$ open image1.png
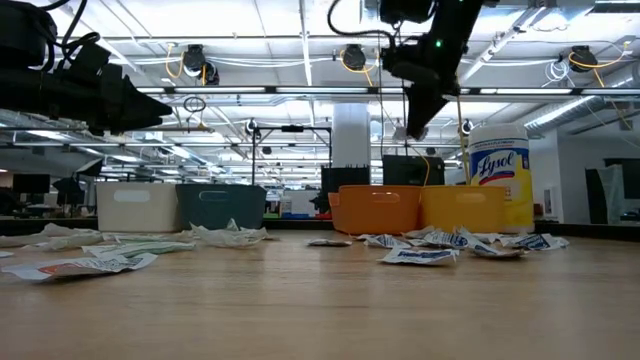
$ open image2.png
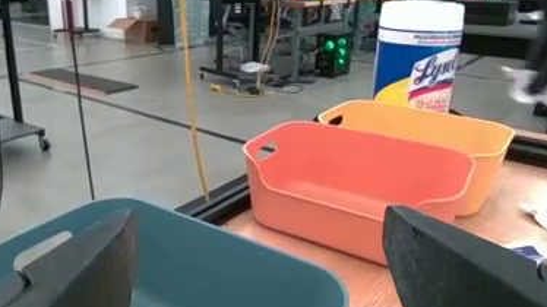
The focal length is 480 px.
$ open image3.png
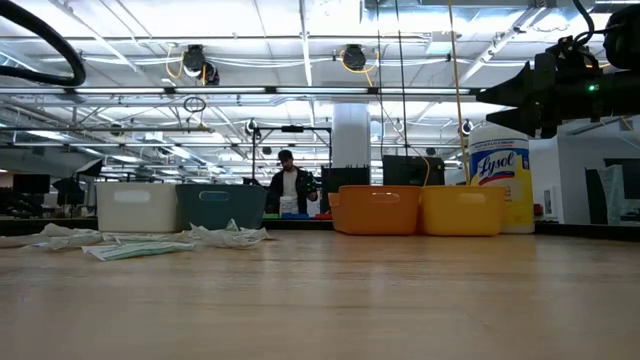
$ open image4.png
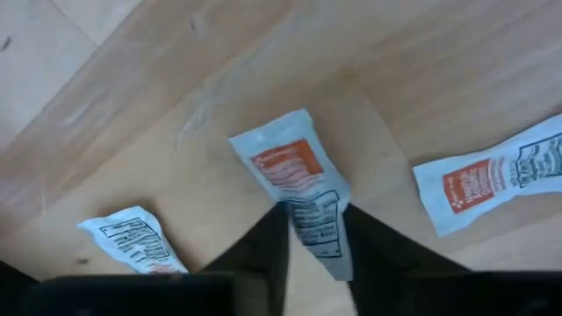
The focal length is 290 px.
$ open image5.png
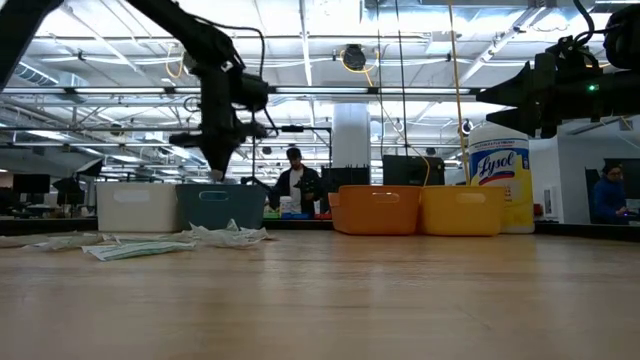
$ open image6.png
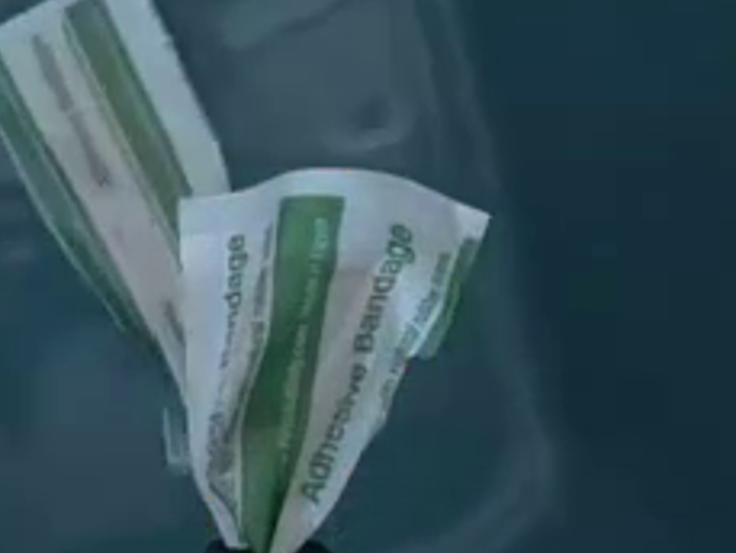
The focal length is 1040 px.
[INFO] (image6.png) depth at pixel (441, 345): 0.20 meters.
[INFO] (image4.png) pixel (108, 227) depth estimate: 0.11 meters.
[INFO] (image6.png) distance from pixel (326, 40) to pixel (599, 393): 0.08 meters.
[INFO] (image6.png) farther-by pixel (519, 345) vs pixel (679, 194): 0.04 meters.
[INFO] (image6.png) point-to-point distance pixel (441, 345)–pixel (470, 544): 0.04 meters.
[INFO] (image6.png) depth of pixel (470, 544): 0.21 meters.
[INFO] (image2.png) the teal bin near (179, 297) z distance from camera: 0.34 meters.
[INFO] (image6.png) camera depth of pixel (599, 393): 0.20 meters.
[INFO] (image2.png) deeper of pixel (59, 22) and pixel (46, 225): Pixel (59, 22).
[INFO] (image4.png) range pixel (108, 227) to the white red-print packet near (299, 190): 0.08 meters.
